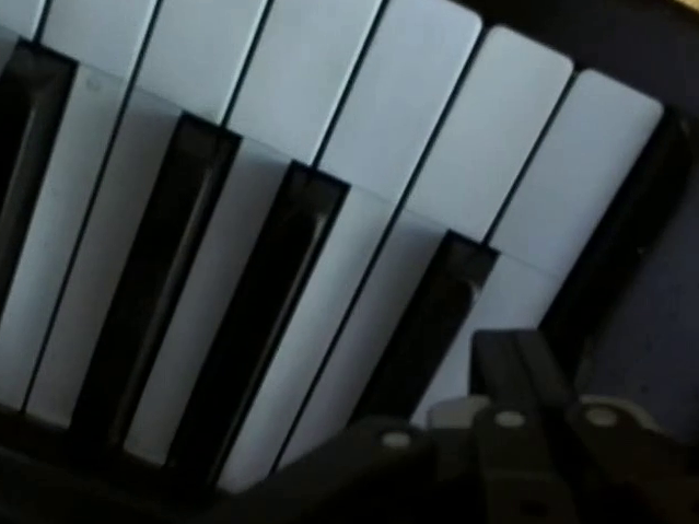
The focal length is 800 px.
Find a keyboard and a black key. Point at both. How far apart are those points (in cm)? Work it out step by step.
Keyboard: at (131, 167), depth ≈ 20.0 cm
Black key: at (312, 195), depth ≈ 20.0 cm
Offset across the image ≈ 4.6 cm
Depth offset = 20.0 - 20.0 = 0.0 cm
Distance = √(offset across the image² + depth offset²) = √(4.6² + 0.0²) = 4.6 cm
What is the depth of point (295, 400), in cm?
22.4
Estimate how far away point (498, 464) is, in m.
0.111
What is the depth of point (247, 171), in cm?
20.0
